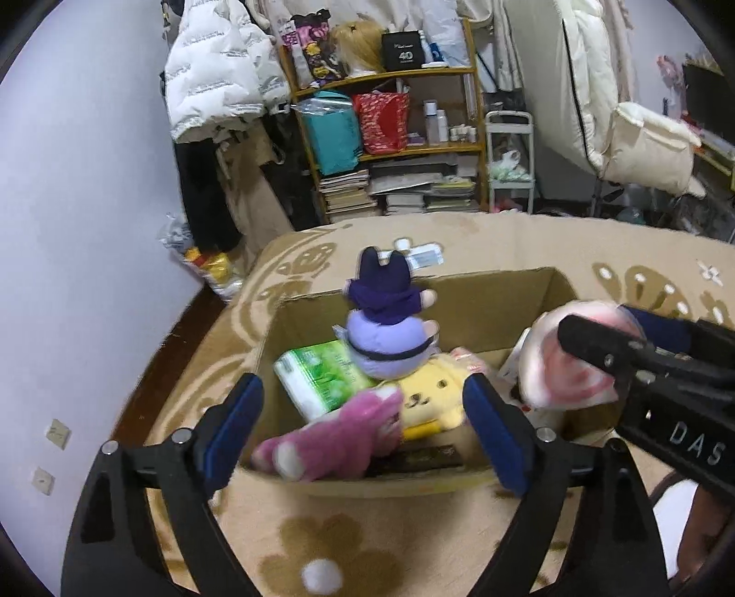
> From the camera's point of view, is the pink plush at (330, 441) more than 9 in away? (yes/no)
No
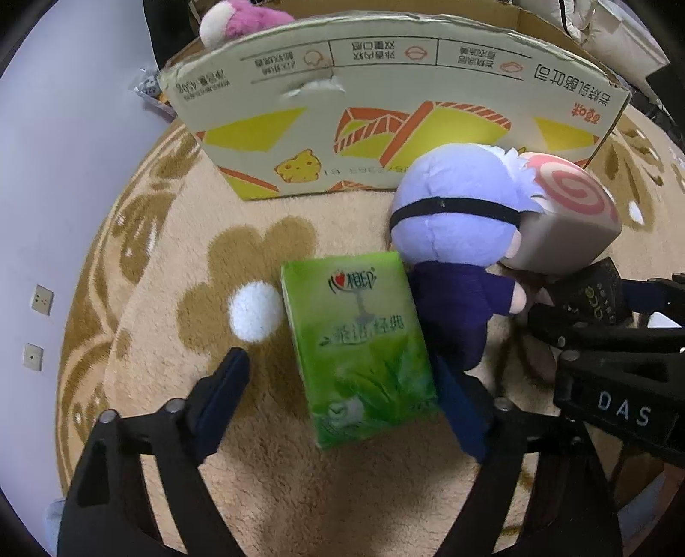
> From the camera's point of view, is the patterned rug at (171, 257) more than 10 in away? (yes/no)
No
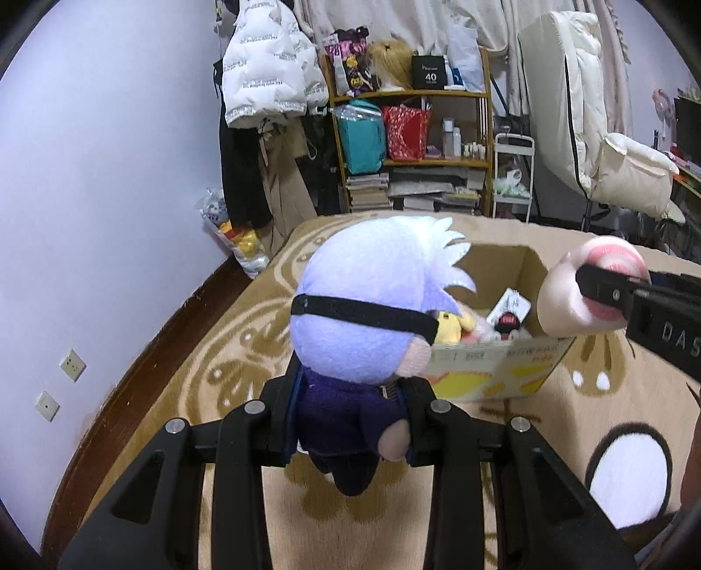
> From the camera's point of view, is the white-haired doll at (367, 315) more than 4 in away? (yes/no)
No
